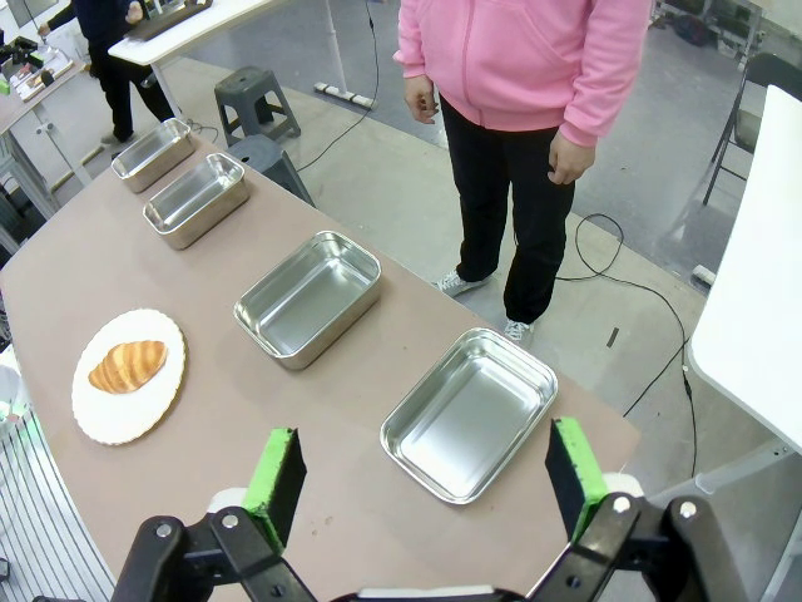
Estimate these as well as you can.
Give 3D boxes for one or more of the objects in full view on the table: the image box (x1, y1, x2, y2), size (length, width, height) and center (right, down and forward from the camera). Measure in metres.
shallow metal tray: [381, 329, 558, 504], [0.179, 0.129, 0.048], [0.077, 0.128, 0.490] m
shallow metal tray: [234, 232, 381, 369], [0.187, 0.141, 0.053], [-0.116, -0.002, 0.597] m

